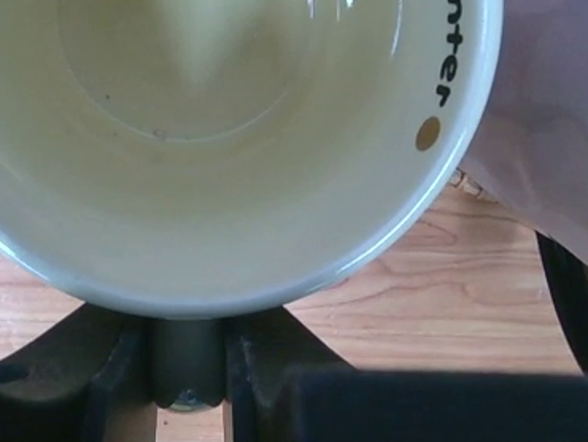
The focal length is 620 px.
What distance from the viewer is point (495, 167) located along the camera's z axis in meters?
0.154

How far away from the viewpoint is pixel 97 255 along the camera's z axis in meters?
0.090

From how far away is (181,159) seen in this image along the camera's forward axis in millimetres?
135

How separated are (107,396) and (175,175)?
0.230 feet

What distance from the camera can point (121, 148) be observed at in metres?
0.130

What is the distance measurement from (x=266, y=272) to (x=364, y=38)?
51mm

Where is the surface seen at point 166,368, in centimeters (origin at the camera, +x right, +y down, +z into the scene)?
(-2.1, 2.4, 10.3)

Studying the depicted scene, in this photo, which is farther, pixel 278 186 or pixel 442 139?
pixel 278 186

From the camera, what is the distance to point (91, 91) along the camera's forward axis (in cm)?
13.7

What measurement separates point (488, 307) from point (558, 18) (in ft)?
0.411

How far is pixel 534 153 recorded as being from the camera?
0.128 m

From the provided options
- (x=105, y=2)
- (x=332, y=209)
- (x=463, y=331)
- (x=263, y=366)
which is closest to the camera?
(x=263, y=366)

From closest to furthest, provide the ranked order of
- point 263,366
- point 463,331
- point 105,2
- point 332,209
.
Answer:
point 263,366
point 332,209
point 105,2
point 463,331

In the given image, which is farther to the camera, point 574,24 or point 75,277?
point 574,24

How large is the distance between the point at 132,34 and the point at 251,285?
0.256 feet

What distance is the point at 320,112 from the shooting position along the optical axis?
12.7 centimetres

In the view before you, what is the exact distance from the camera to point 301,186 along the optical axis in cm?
11.3

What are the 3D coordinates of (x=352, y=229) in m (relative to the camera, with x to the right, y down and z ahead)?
(0.008, 0.001, 0.093)

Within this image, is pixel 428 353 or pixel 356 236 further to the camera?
pixel 428 353

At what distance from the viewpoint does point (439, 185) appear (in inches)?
3.48

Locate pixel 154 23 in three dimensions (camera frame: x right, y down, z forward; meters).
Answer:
(-0.032, -0.046, 0.139)

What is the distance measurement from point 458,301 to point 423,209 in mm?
141
